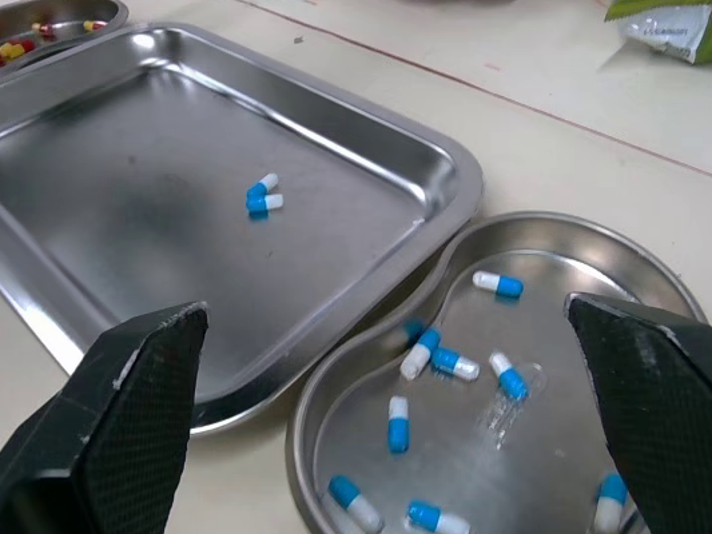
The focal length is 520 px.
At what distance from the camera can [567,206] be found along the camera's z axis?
0.272 m

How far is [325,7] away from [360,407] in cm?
37.7

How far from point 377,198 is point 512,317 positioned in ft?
0.326

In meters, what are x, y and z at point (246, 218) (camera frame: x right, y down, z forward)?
(-0.058, -0.026, 0.276)

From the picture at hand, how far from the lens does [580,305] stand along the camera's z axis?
101 millimetres

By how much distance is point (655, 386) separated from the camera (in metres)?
0.077

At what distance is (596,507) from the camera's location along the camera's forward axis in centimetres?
17.1

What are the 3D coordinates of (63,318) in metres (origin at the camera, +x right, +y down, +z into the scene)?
(-0.118, 0.021, 0.205)

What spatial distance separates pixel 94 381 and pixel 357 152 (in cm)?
25.7

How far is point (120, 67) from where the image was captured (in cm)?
37.9

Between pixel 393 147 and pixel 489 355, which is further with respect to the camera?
pixel 393 147

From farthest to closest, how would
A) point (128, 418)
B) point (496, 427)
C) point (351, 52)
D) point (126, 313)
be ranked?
point (351, 52), point (126, 313), point (496, 427), point (128, 418)

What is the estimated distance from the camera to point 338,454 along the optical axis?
0.184 m

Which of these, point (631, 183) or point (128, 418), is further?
point (631, 183)

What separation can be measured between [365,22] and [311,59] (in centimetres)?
7.4

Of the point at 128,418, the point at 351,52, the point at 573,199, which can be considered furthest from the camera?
the point at 351,52

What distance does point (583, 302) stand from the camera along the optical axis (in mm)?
100

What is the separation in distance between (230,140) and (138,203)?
7.2 cm

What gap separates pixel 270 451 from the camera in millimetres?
184

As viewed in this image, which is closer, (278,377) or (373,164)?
(278,377)

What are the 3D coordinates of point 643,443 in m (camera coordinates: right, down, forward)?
(0.044, 0.027, 0.080)

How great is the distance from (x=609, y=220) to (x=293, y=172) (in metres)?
0.170

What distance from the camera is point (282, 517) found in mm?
168
